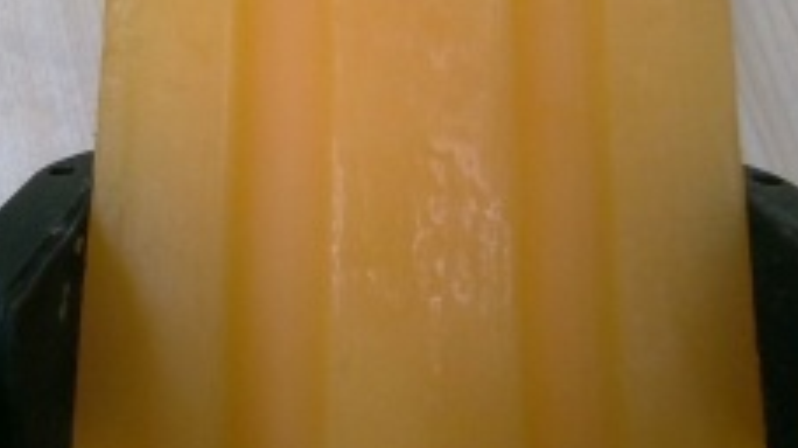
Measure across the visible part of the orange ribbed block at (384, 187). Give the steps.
Physical size ≈ 6.6 cm
Edge pixels: (96, 187), (743, 187)
Size in the image = 743 - 96 = 647 px
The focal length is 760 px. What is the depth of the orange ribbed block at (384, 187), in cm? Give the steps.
Distance from the camera = focal length * physical size / size in the image = 760 * 6.6 / 647 = 7.8 cm
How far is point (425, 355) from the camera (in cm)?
7.3
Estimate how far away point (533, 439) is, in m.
0.073
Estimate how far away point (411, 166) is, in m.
0.076
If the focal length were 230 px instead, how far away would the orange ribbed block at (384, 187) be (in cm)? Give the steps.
Distance from the camera = focal length * physical size / size in the image = 230 * 6.6 / 647 = 2.3 cm
